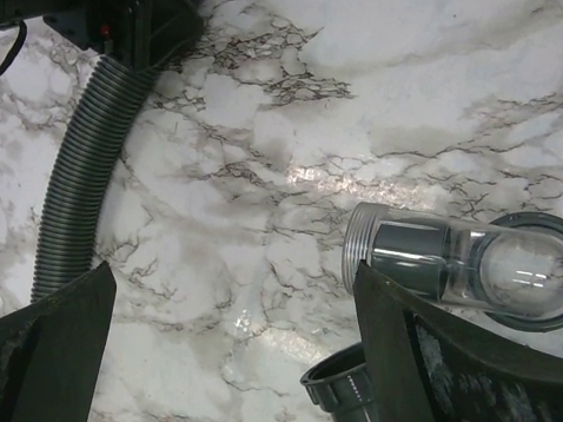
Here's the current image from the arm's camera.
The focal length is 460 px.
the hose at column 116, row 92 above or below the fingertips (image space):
above
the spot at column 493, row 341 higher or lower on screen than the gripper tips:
lower
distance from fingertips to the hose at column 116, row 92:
27.5 centimetres
